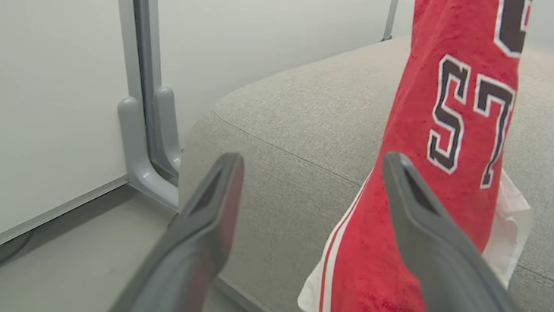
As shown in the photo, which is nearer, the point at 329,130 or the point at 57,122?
the point at 329,130

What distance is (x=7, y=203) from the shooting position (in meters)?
0.618

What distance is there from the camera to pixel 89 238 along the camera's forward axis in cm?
74.1

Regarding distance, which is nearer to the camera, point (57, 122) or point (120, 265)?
point (57, 122)

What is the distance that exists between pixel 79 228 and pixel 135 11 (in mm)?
424

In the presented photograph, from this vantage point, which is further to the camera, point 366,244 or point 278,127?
point 278,127

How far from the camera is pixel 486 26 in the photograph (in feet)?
0.605

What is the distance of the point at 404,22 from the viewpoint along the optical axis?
4.574ft

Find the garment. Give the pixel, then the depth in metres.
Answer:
(454, 127), 0.201 metres

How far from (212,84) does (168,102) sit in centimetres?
12.6

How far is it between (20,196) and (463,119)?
67.1 cm

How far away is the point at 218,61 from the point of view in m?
0.848

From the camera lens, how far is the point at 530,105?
18.69 inches

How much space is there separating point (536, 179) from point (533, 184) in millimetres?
11

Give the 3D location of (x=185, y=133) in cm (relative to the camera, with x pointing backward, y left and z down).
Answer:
(-86.5, 20.2, -5.2)

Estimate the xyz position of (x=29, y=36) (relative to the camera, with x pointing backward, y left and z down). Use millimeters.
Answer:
(-547, 343, -168)

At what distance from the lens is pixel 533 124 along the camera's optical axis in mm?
426

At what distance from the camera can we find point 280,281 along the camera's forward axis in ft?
1.423
